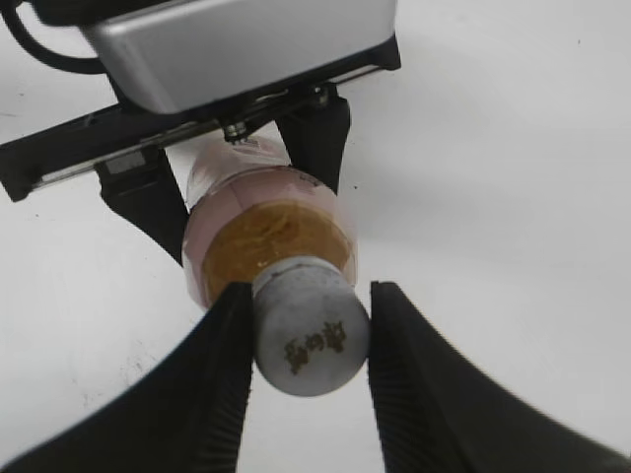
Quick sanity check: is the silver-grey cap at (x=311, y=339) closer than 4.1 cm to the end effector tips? yes
